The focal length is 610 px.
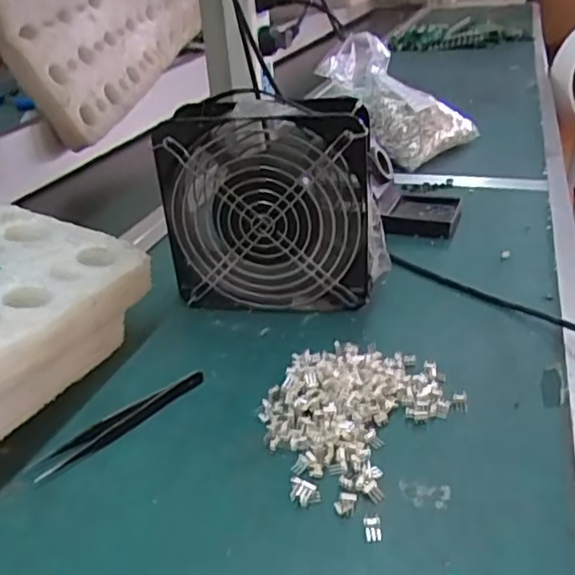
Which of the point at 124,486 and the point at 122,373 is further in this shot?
the point at 122,373

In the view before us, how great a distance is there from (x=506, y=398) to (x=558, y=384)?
0.037 metres

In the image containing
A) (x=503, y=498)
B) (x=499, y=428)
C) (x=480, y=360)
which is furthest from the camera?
(x=480, y=360)

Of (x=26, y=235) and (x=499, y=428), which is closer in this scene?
(x=499, y=428)

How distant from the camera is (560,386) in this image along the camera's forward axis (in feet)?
1.253

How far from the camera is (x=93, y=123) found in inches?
31.12

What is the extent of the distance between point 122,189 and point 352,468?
59.7 cm

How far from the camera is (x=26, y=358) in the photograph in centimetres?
33.4

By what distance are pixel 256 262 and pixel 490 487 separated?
0.227 metres

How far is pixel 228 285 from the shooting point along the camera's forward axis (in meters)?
0.473

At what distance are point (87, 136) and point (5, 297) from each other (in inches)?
18.28

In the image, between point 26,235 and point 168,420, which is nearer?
point 168,420

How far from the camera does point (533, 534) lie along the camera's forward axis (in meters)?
0.291

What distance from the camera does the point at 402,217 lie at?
58.4 cm

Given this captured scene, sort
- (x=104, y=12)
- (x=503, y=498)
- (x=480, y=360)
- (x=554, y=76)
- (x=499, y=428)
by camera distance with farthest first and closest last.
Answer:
(x=554, y=76), (x=104, y=12), (x=480, y=360), (x=499, y=428), (x=503, y=498)

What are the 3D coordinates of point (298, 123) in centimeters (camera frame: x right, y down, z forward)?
(0.7, -10.8, 40.4)

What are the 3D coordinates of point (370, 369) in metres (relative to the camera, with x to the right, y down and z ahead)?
(0.053, 0.052, 0.392)

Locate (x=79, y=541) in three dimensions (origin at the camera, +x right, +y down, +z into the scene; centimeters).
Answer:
(-10.2, 12.4, 30.0)

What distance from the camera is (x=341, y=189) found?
1.380ft

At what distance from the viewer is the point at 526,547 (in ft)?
0.933

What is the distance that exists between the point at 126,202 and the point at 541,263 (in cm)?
52.8

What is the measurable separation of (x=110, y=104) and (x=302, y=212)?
1.637 feet

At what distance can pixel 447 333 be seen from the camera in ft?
1.433
